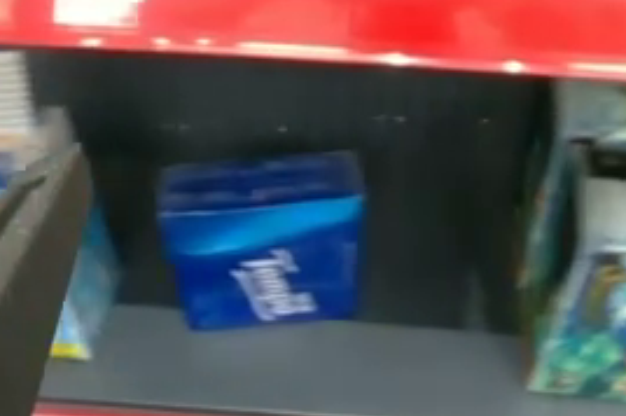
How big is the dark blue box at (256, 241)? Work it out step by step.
Physical size ≈ 14.3 cm
Edges: (166, 249), (357, 234)
Size in pixels = √((357 - 166)² + (249 - 234)²) = 192 px
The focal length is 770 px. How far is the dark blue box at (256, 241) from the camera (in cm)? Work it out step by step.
Depth = focal length × physical size / size in pixels = 770 × 14.3 / 192 = 57.3 cm
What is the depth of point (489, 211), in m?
0.733
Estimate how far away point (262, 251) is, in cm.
58.1
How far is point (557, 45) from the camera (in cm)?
29.2
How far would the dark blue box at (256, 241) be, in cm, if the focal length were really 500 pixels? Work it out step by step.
Depth = focal length × physical size / size in pixels = 500 × 14.3 / 192 = 37.2 cm
